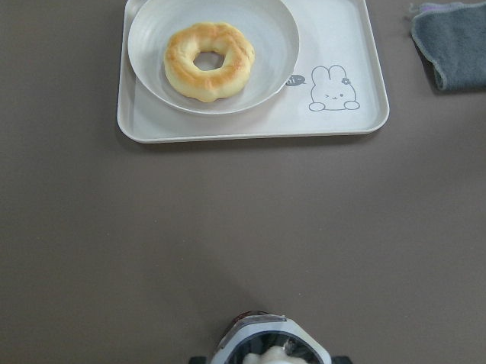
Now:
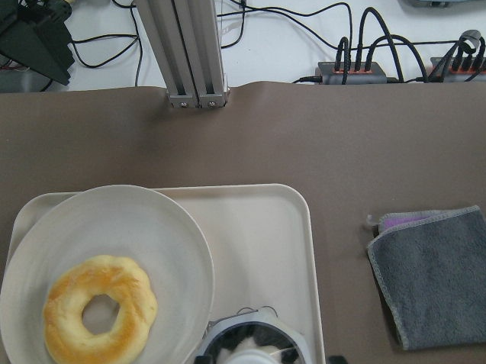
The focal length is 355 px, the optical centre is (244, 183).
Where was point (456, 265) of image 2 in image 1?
[478, 37]
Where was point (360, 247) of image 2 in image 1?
[404, 30]
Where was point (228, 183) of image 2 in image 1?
out of view
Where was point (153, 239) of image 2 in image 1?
[241, 21]
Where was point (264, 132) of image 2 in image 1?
out of view
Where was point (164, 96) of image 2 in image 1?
out of view
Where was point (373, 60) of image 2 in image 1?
out of view
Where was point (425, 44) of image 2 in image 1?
out of view
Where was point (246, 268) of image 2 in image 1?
[317, 42]
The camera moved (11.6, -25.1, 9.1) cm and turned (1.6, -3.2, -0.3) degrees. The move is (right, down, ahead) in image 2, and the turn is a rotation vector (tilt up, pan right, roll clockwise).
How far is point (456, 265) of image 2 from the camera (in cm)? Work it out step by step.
In image 1: (478, 37)
Lens distortion: small
Without the rotation = (478, 37) rotated by (-1.6, 3.2, 0.3) degrees = (505, 44)
Parallax in y = 44 − 265 = -221 px
Pixels from centre = 44 − 183 = -139 px
Depth = (focal length × move down − pixels from centre × move ahead) / parallax = (355 × (-25.1) − (-139) × 9.1) / (-221) = (-8910.5 − (-1264.9)) / (-221) = -7645.6 / (-221) = 34.6 cm
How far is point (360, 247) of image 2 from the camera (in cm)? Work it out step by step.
In image 1: (404, 30)
Lens distortion: small
Without the rotation = (404, 30) rotated by (-1.6, 3.2, 0.3) degrees = (427, 39)
Parallax in y = 39 − 247 = -208 px
Pixels from centre = 39 − 183 = -144 px
Depth = (focal length × move down − pixels from centre × move ahead) / parallax = (355 × (-25.1) − (-144) × 9.1) / (-208) = (-8910.5 − (-1310.4)) / (-208) = -7600.1 / (-208) = 36.5 cm
